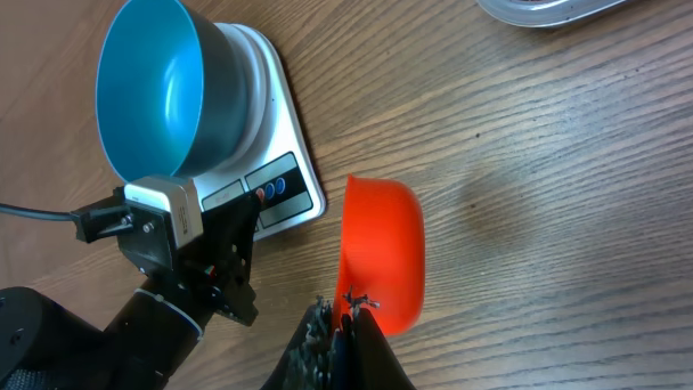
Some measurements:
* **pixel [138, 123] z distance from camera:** 37.7 cm
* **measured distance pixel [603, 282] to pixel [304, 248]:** 23.7 cm
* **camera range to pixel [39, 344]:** 17.5 cm
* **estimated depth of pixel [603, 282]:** 22.7 cm
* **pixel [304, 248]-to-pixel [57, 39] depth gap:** 27.3 cm
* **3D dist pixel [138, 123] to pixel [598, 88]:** 39.9 cm
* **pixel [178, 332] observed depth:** 25.6 cm
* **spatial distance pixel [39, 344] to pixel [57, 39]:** 66.6 cm
